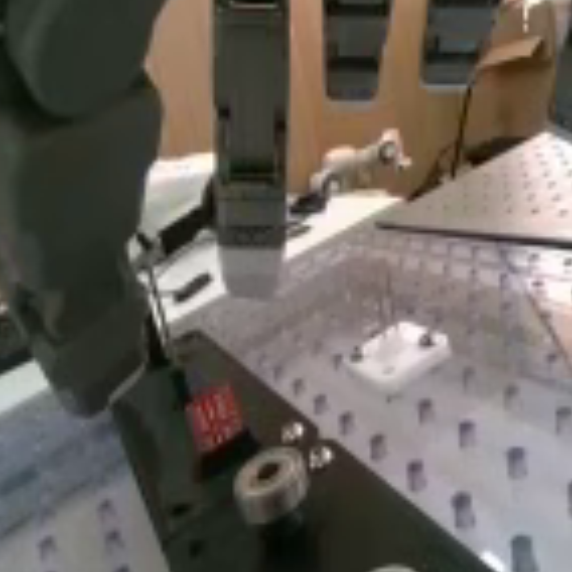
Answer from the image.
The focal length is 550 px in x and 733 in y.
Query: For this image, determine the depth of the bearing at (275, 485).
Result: 0.17 m
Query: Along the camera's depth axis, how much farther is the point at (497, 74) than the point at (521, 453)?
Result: 2.73 m
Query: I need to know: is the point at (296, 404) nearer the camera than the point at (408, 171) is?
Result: Yes
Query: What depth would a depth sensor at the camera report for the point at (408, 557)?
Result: 0.15 m
